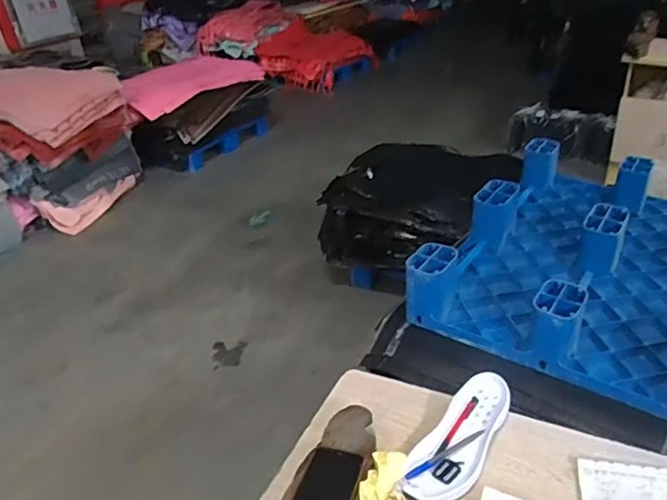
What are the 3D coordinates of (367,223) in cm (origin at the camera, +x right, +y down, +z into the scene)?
(13.2, -9.9, 211.2)

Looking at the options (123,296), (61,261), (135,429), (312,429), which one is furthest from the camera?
(61,261)

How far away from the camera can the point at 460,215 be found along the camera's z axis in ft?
6.88

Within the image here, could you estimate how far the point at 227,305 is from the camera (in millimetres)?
2425

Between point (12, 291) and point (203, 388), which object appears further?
point (12, 291)

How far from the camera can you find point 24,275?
257.8 centimetres

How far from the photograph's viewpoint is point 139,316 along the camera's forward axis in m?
2.31

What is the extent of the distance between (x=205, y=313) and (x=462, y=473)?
171.3cm

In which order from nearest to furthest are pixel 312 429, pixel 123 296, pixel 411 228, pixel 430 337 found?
pixel 312 429, pixel 430 337, pixel 411 228, pixel 123 296

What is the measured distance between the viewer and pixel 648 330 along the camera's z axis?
1.05 metres

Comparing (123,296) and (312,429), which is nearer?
(312,429)

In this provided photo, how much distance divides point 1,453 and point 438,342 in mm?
1453

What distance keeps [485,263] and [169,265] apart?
1.73 m

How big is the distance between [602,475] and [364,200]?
1.57 metres

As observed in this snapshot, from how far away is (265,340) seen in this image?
7.027ft

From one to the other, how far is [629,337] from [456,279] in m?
0.37

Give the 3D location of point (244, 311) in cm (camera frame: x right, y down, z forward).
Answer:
(-36.8, 25.9, 239.9)

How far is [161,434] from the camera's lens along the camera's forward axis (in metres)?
1.83

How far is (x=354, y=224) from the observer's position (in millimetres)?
2155

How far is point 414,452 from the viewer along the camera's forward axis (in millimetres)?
833

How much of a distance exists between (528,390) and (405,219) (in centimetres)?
115.9

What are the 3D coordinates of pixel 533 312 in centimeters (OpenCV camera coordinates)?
(39.8, 12.5, 107.5)

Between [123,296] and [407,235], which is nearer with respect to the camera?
[407,235]
